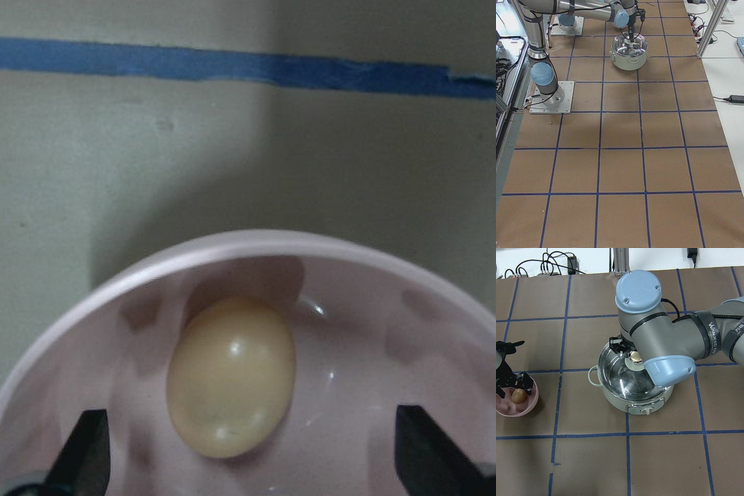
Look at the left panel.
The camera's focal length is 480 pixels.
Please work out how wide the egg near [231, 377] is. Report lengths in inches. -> Just about 1.7 in.
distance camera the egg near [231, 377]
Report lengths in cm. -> It's 15.8 cm away.
